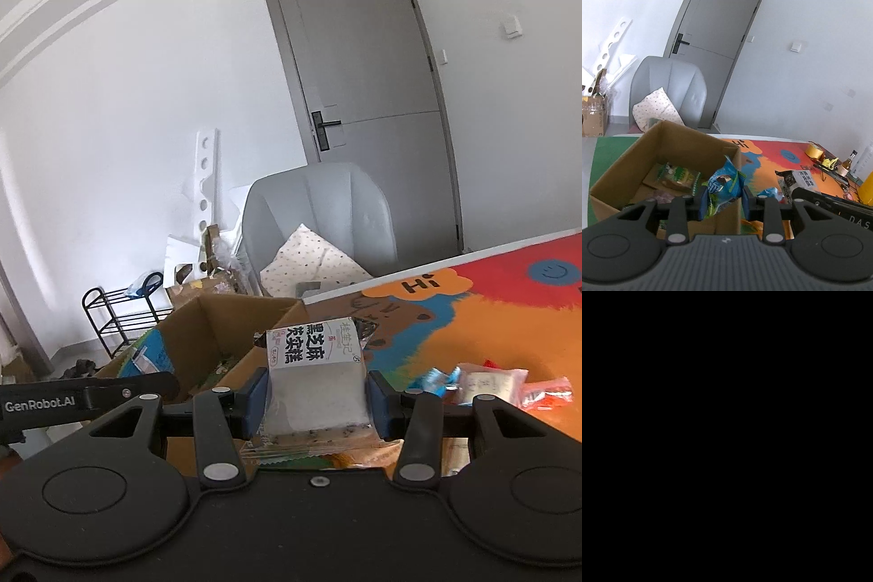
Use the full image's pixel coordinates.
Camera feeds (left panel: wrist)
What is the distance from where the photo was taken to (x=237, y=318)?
36.7cm

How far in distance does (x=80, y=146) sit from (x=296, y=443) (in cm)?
234.1

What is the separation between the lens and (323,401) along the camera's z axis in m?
0.12

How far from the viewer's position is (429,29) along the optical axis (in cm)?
137.8

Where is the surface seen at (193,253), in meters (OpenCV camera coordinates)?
(-0.527, -0.206, 1.747)

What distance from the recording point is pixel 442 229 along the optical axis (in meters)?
1.97

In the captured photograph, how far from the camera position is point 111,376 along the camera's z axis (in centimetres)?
29.3

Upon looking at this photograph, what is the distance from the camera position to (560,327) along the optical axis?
0.29 m

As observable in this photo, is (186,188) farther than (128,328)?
No

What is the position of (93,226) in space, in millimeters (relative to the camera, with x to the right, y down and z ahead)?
(-1334, -432, 1935)

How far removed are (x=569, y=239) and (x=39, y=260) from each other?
2.92 metres

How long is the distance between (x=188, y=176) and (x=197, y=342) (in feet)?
5.53

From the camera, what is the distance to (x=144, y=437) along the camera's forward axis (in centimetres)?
6.6

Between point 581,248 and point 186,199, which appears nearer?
point 581,248

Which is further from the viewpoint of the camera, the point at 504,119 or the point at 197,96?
the point at 197,96

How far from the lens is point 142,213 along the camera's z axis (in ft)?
6.26

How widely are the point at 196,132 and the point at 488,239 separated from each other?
1758mm

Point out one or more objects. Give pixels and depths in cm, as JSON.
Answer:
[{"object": "counter", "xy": [512, 323], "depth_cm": 33.5}, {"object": "white cake packet", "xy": [317, 376], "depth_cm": 12.9}]
